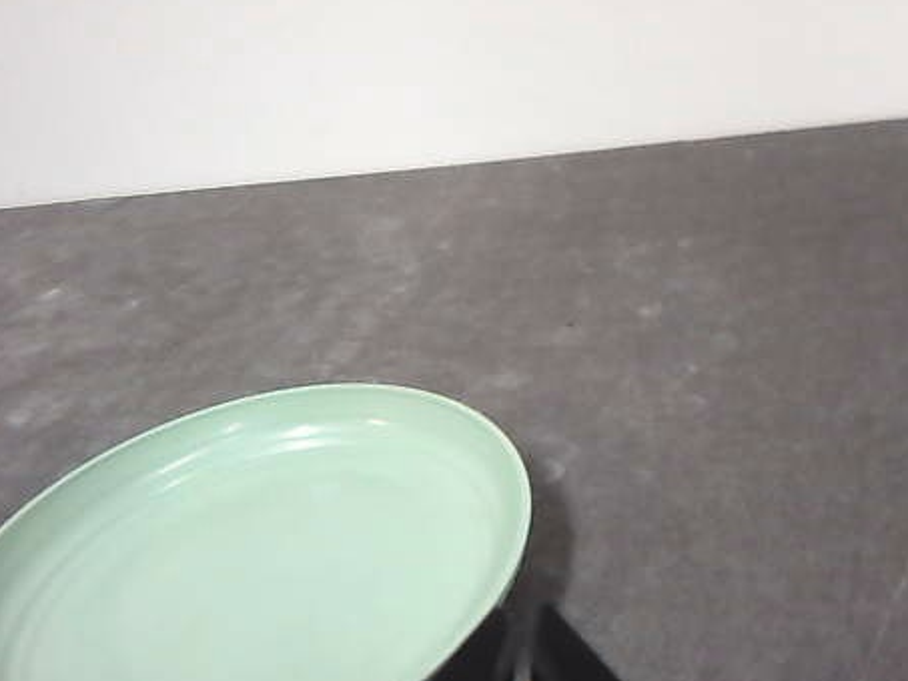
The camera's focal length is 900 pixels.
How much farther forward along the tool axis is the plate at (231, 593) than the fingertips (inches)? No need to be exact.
7 inches
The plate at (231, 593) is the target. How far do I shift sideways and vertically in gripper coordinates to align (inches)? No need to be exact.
Left: 4 inches; down: 4 inches
